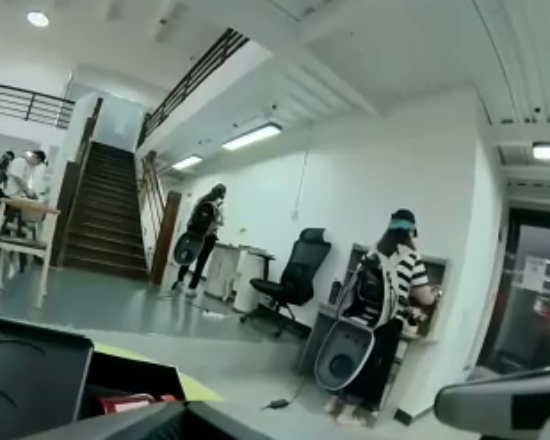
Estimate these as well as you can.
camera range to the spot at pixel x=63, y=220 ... 233.1 centimetres
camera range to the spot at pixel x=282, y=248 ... 316.0 centimetres
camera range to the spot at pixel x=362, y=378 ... 158.7 centimetres
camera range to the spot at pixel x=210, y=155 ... 489.5 centimetres
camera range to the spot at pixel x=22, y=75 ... 416.5 centimetres
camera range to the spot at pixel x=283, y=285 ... 261.1 centimetres
